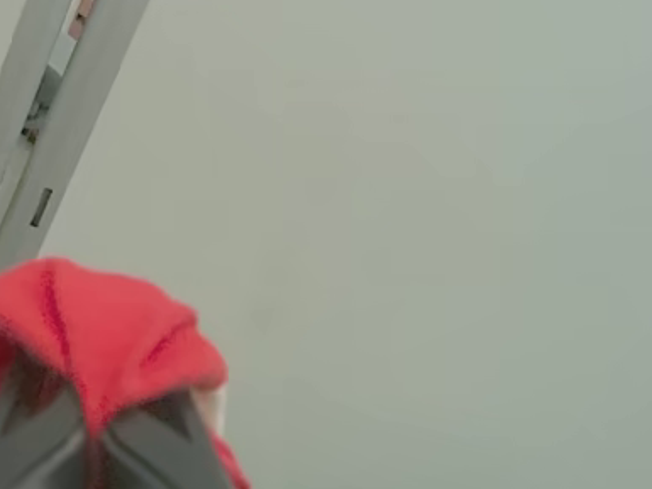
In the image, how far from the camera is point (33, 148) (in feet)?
2.063

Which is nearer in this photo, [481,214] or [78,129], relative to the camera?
[78,129]

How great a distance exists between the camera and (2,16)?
1.883ft

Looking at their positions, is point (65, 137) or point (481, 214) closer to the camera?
point (65, 137)

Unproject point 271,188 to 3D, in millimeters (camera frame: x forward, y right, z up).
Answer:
(747, -47, 49)

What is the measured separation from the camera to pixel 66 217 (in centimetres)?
66.9

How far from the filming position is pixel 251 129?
2.338 feet

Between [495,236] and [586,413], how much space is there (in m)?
0.317

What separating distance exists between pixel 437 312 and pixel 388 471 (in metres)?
0.210

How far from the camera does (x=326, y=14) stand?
0.696 m

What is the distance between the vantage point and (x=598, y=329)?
1.026 m

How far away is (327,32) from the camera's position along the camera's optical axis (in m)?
0.704

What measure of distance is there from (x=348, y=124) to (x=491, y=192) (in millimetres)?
179

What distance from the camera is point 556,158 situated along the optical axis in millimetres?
880

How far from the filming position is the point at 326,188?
773mm

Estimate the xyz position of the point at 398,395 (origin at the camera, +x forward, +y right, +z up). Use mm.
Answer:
(940, 72, -159)

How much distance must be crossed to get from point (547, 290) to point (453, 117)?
252 mm

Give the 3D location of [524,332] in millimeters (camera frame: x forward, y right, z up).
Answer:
(976, 198, -93)

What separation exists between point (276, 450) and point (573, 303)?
34.8 cm

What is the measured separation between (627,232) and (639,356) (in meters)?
0.182
